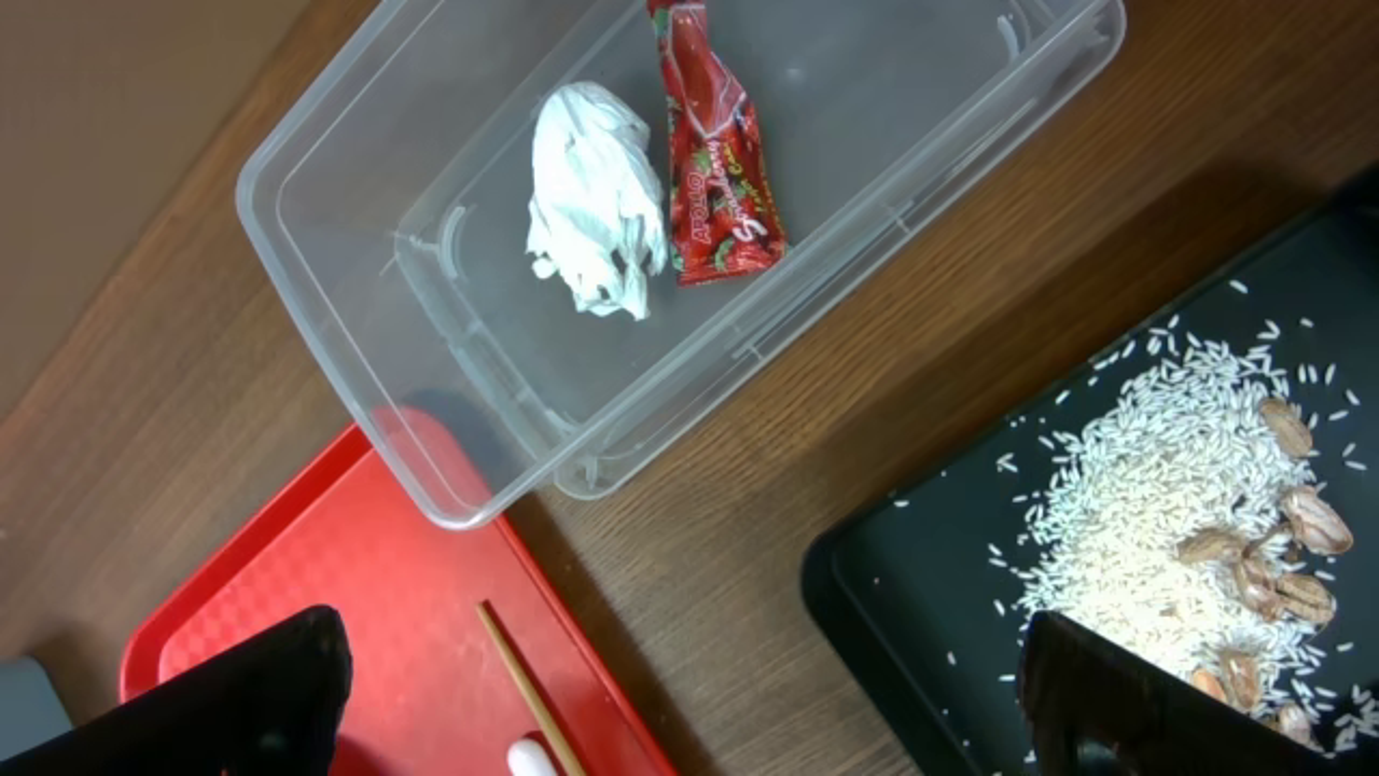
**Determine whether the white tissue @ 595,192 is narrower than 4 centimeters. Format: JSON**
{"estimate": false}

